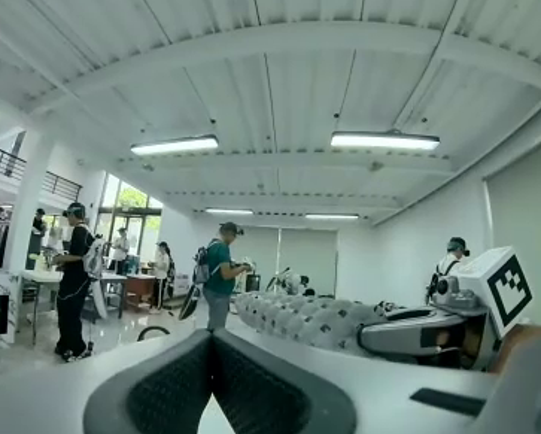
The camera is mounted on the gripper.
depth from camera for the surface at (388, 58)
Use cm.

The camera is 169.4 cm from the surface at (388, 58).

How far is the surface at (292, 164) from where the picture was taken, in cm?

339.2 cm from the camera.

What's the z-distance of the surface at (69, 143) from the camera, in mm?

2204 mm or so.

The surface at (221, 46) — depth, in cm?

Its depth is about 143.3 cm.

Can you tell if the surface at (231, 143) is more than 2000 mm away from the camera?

Yep

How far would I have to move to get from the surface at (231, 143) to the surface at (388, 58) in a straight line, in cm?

About 217.5 cm apart.

